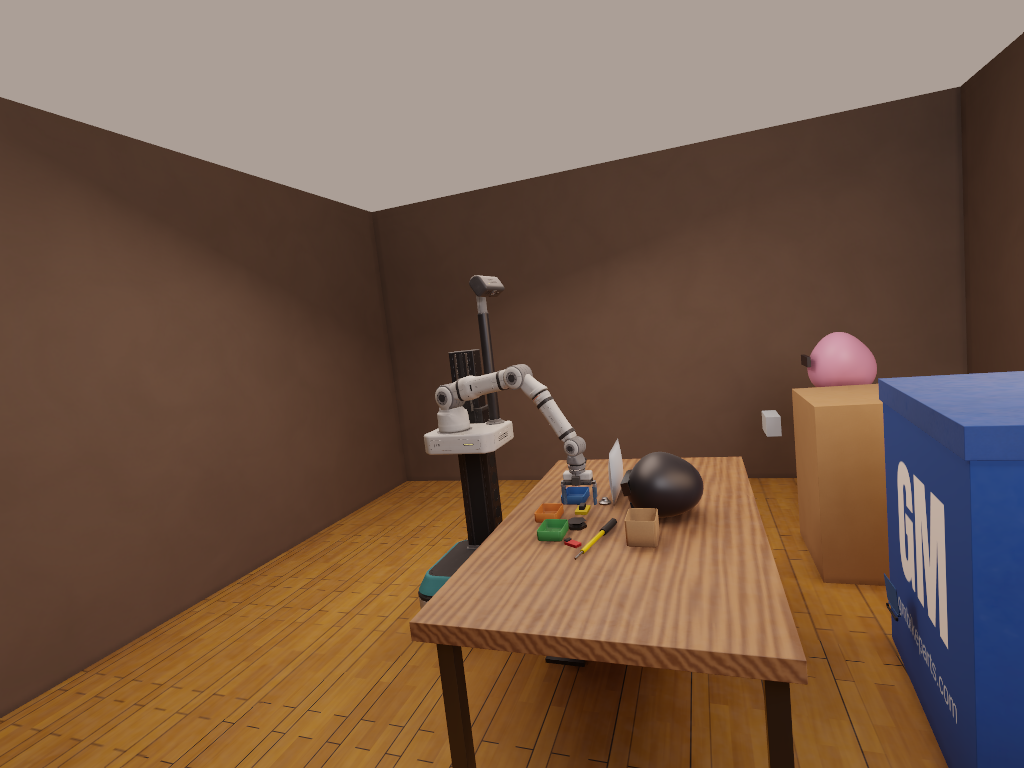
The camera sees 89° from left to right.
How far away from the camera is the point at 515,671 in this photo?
2084 millimetres

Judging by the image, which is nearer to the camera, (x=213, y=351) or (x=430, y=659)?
(x=430, y=659)

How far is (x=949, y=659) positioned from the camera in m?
1.40

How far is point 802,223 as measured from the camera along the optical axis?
3778mm

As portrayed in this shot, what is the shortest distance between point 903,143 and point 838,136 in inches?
15.63

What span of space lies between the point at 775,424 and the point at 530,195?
8.664ft

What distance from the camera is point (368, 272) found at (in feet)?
15.74

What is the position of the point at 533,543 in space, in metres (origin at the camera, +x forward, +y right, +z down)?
(1.840, 0.076, 0.561)

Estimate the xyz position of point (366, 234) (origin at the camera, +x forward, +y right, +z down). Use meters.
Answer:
(4.810, -1.338, -1.374)

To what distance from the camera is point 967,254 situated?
11.336 feet

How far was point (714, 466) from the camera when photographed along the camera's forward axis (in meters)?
2.51

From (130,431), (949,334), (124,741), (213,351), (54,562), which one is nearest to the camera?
(124,741)

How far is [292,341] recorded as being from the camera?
3.84m

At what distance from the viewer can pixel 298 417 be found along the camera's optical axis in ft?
12.60

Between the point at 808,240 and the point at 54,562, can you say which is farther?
the point at 808,240

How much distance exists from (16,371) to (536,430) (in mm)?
3390

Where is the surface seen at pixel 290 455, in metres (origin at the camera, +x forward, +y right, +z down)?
(3.741, -1.583, 0.511)

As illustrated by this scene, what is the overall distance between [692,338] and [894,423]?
2380 millimetres

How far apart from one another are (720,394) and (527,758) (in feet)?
10.25

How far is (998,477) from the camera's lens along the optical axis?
3.811ft

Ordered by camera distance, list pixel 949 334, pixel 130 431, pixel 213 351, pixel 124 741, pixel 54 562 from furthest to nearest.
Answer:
pixel 949 334
pixel 213 351
pixel 130 431
pixel 54 562
pixel 124 741

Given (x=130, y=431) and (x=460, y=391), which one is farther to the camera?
(x=130, y=431)

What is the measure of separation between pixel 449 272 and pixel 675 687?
3.72 m
